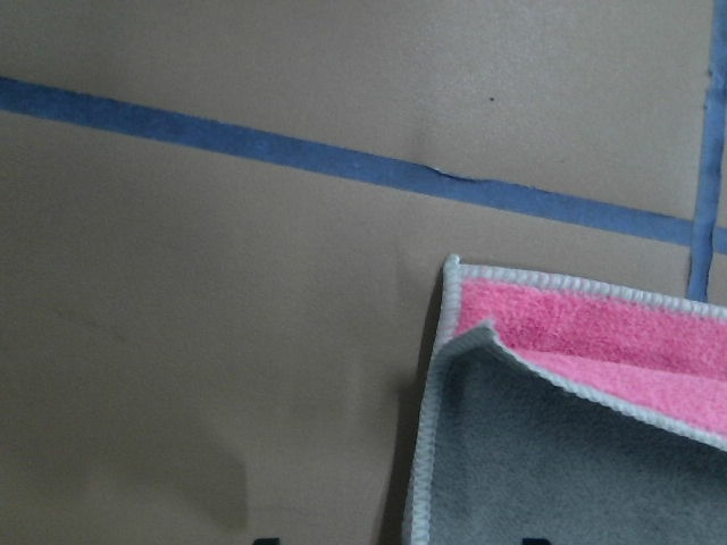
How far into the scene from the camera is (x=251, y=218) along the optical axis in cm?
17.1

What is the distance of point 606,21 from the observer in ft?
0.649

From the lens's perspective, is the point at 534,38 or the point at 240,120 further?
the point at 534,38

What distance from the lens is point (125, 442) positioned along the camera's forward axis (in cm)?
16.1

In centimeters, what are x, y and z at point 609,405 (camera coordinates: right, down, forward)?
(8.4, 4.4, 18.0)

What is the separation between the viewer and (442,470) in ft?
0.571

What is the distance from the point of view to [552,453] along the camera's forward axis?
0.180m

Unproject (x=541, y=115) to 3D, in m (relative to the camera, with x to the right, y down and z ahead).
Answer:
(0.064, -0.058, 0.191)

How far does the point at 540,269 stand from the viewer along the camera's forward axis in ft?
0.619

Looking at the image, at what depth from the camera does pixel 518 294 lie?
0.596ft

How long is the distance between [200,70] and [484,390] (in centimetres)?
13.9

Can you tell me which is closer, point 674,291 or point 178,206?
point 178,206

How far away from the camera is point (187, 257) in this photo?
0.547ft

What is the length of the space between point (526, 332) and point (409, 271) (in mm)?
46

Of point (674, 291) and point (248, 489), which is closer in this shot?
point (248, 489)

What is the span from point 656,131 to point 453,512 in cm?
15.8

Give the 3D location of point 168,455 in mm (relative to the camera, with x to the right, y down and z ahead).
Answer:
(-61, 56, 164)

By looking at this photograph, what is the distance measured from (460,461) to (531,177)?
10.2 cm

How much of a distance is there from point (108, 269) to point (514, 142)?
0.142 meters

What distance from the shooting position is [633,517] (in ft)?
0.609

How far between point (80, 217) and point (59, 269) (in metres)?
0.017
